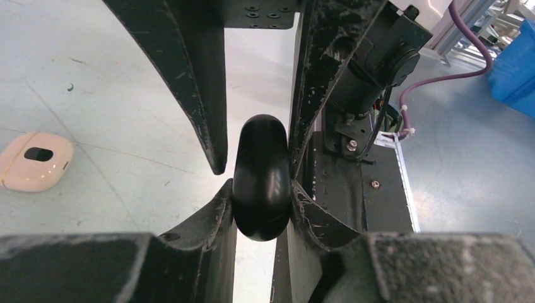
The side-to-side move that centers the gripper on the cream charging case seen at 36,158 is 18.6 centimeters to the left.
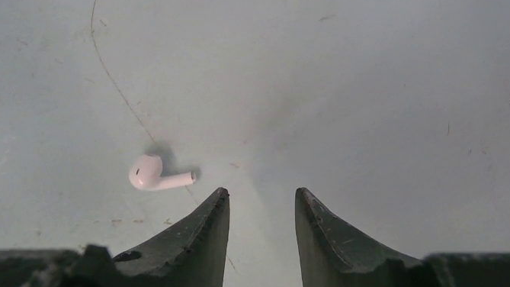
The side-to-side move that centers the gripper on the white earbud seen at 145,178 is 5.5 centimeters to the left.
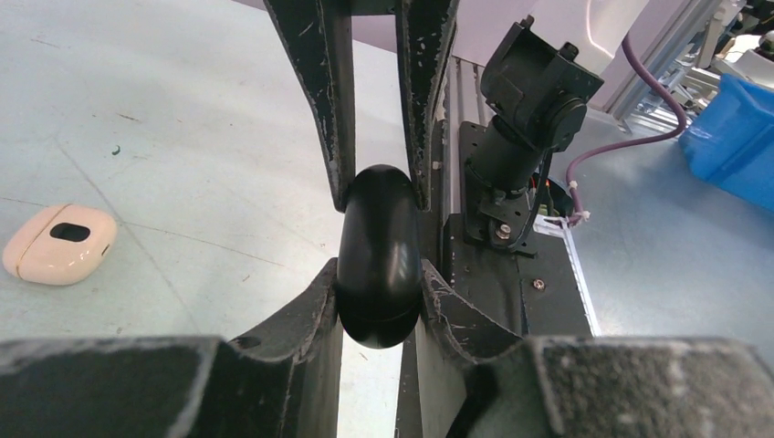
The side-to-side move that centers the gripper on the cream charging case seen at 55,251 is 18.7 centimeters to the left.
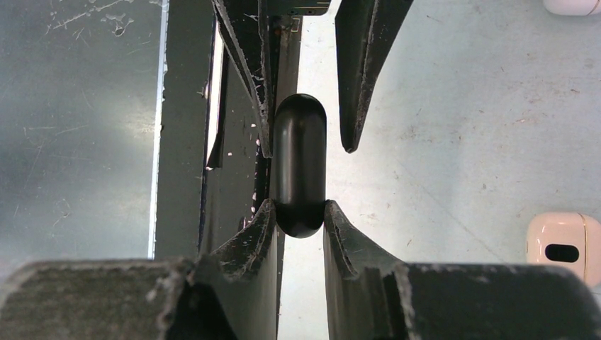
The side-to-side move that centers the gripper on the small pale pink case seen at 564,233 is 18.3 centimeters to the right.
